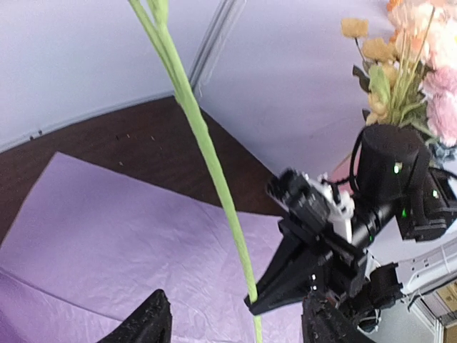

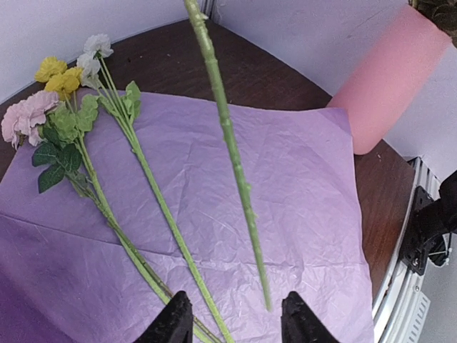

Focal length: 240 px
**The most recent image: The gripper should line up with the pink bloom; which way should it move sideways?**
left

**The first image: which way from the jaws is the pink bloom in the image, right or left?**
right

